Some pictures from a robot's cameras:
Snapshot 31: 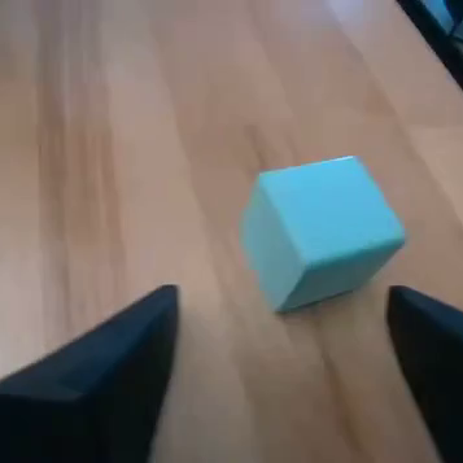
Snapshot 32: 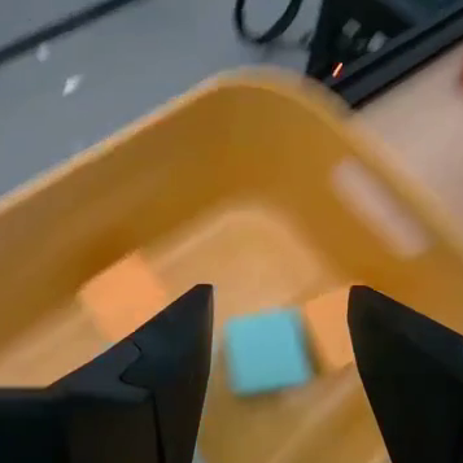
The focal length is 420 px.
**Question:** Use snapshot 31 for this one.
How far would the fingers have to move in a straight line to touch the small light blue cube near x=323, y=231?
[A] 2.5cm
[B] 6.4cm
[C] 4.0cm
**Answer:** A

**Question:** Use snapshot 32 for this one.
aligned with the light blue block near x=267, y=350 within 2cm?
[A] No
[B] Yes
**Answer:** A

